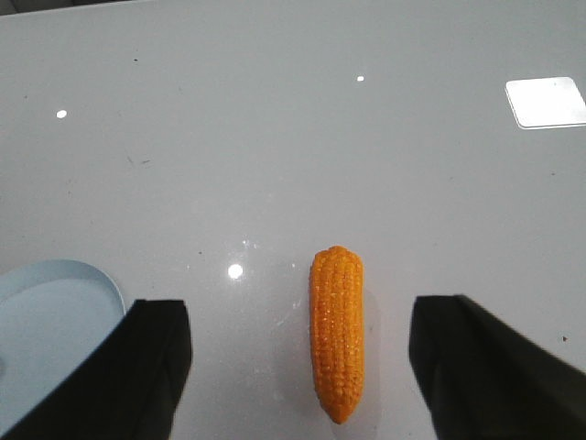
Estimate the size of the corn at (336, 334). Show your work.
True size ≈ 13.6 cm
Opposite edges: (335, 247), (338, 423)
Size in pixels = √((338 - 335)² + (423 - 247)²) = 176 px
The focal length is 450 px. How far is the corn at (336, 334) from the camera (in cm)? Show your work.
Distance = focal length · true size / size in pixels = 450 · 13.6 / 176 = 34.8 cm
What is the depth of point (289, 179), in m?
0.498
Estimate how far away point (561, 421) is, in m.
0.068
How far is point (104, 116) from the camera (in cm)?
60.6
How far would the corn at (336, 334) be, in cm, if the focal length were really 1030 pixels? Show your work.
Distance = focal length · true size / size in pixels = 1030 · 13.6 / 176 = 79.6 cm
